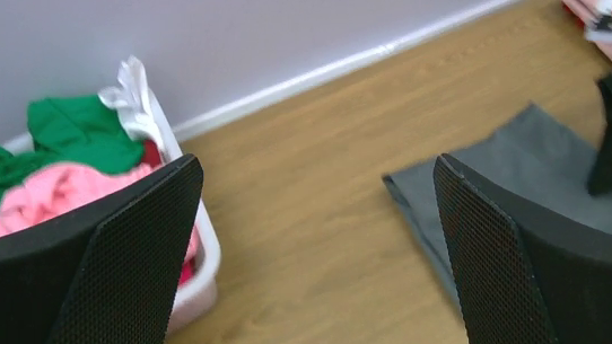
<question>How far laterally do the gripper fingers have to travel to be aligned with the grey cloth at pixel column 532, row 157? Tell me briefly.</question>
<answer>23.6 cm right or so.</answer>
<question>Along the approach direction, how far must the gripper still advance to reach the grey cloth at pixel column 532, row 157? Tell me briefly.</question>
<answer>Estimated 20.2 cm.</answer>
